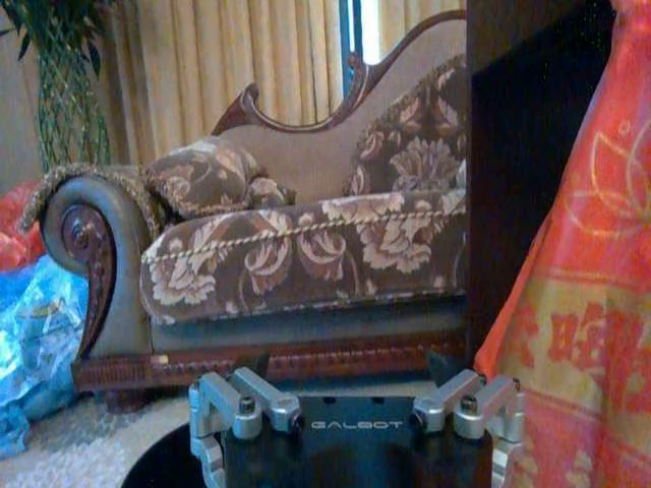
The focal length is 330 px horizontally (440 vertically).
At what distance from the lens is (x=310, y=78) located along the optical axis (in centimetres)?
231.3

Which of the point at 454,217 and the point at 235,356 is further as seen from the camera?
the point at 235,356

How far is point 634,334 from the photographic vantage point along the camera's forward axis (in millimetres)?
190

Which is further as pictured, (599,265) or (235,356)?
(235,356)

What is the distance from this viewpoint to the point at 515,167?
0.55 m

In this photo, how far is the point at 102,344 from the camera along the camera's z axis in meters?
1.04

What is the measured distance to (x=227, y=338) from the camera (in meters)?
1.03

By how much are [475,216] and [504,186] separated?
5.8 cm

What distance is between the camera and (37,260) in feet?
4.22

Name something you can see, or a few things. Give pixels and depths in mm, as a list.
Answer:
- floral sofa (296, 245): 913 mm
- large orange printed bag (570, 305): 229 mm

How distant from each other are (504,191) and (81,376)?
125.3 cm

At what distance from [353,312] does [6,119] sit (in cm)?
232.7

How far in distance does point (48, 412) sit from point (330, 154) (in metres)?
1.39

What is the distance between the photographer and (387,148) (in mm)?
1474

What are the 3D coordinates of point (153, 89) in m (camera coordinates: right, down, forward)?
(-1.278, -0.876, 2.386)

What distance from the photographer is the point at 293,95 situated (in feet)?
7.70

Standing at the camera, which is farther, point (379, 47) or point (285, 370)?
point (379, 47)

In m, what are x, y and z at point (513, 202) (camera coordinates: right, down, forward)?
(0.310, -0.061, 0.556)
